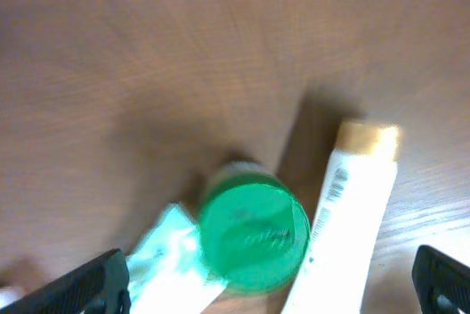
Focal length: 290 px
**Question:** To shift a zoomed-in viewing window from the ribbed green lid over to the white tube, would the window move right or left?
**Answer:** right

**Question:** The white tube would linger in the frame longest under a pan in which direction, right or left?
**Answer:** right

